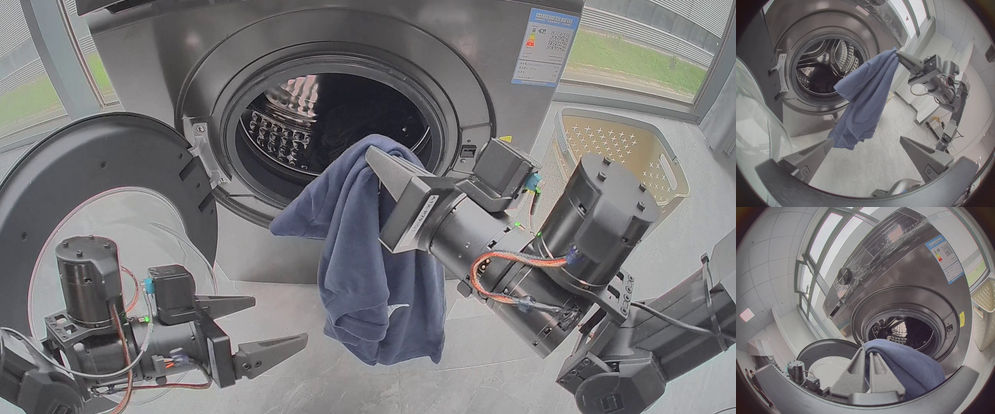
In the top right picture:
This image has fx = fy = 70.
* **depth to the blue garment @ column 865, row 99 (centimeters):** 15.6
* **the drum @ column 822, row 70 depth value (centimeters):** 43.3
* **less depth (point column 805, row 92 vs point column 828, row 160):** point column 805, row 92
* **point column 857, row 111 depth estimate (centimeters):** 16.7
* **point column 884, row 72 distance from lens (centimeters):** 13.4
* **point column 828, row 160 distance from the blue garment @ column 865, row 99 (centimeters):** 51.0
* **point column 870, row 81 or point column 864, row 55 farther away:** point column 864, row 55
